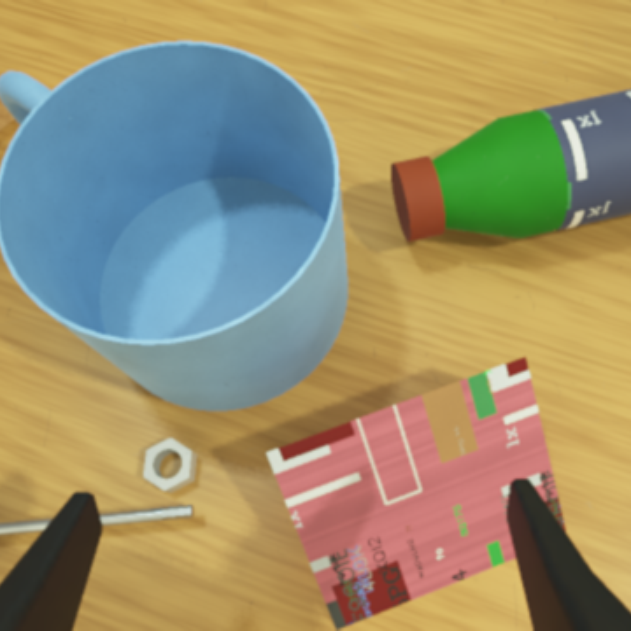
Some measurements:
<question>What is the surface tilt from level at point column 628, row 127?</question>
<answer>5°</answer>
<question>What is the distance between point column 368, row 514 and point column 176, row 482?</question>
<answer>3 in</answer>
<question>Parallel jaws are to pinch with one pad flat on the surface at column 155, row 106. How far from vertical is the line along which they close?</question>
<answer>90°</answer>
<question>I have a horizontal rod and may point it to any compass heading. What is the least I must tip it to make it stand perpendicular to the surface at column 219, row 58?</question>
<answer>0°</answer>
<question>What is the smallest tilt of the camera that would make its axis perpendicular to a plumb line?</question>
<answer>70°</answer>
